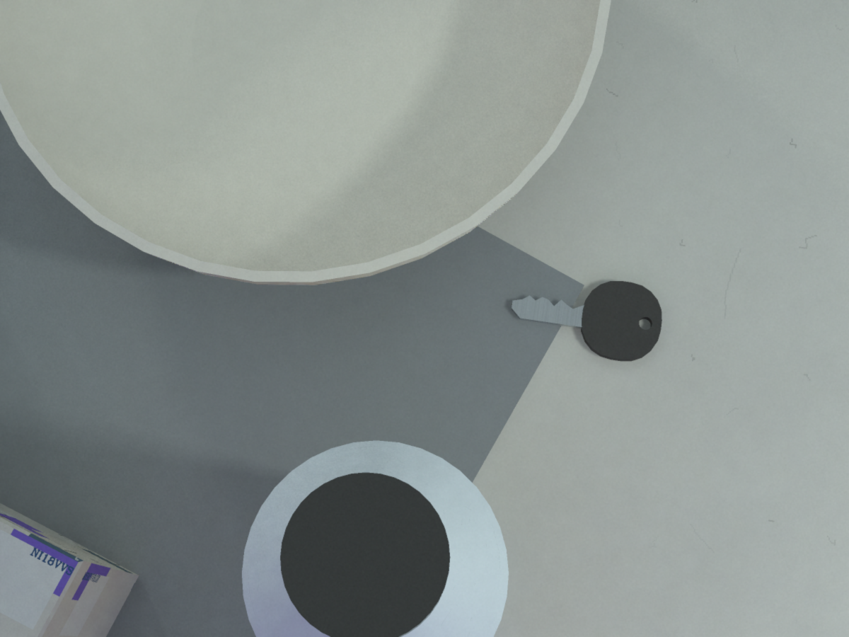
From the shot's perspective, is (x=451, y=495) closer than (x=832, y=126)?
Yes

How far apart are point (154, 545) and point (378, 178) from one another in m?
0.130

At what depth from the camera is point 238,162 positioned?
1.521ft

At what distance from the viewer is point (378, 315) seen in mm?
458

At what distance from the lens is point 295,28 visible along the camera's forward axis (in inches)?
18.68

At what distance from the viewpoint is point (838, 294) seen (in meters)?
0.460

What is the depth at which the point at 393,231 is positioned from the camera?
0.441 meters

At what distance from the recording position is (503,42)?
464mm

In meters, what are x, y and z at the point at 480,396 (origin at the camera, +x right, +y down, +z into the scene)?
(0.017, 0.024, 0.453)

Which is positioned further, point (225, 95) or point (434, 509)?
point (225, 95)

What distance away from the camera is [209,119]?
0.467m

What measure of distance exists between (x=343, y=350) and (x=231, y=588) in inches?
3.09

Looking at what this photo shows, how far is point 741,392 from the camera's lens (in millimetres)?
454

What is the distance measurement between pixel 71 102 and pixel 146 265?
0.177 ft

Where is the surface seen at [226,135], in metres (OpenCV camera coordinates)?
(-0.062, -0.057, 0.466)

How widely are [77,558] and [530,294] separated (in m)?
0.163

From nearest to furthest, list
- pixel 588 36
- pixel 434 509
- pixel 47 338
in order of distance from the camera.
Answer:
1. pixel 434 509
2. pixel 588 36
3. pixel 47 338
